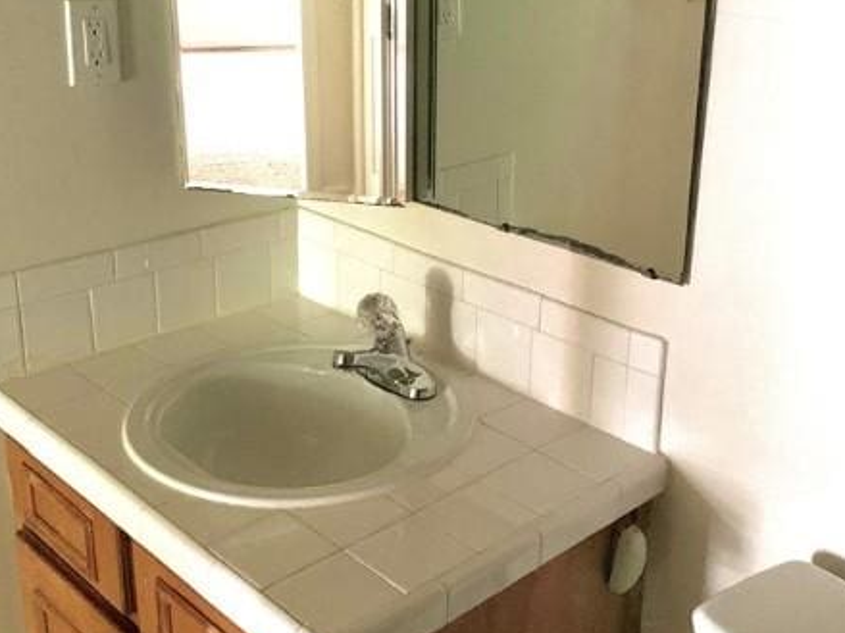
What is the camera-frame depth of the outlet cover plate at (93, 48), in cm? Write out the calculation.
Edge pixels: (91, 0), (95, 83)
True span across the view: about 12.0 cm
Span in the image = sqrt((95 - 91)^2 + (83 - 0)^2) = 83 px
Focal length: about 1100 px
Depth = focal length * true span / span in the image = 1100 * 12.0 / 83 = 159.0 cm
